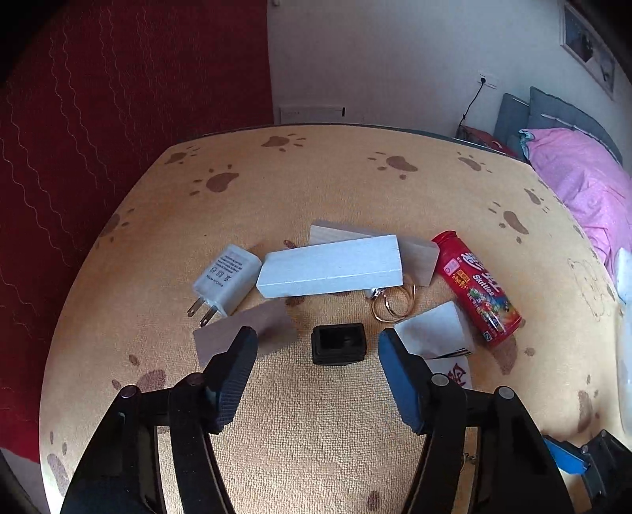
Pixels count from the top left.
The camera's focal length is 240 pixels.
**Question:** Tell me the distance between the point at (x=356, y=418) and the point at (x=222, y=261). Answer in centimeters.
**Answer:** 12.9

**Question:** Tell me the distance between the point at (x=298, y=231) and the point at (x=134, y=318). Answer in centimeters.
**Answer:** 15.4

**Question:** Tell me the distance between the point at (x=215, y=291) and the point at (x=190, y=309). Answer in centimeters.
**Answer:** 2.6

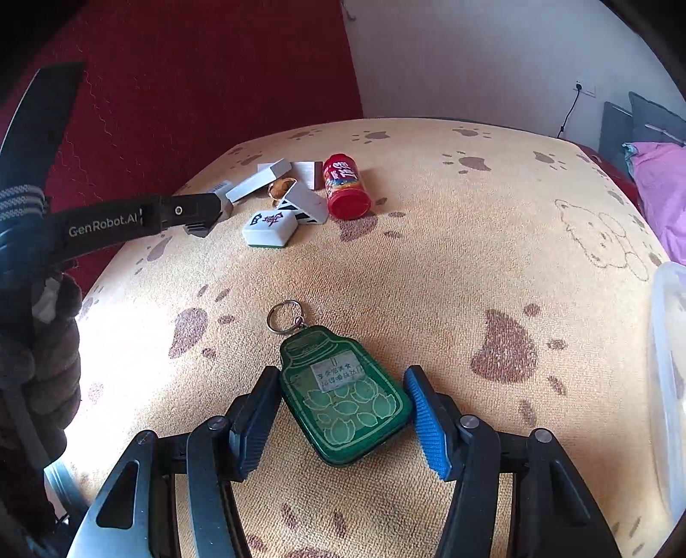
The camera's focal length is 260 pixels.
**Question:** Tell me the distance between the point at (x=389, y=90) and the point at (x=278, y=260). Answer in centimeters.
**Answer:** 160.1

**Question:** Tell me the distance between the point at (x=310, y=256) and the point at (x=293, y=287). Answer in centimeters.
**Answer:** 3.1

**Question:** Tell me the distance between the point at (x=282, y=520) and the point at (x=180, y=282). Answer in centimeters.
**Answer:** 20.9

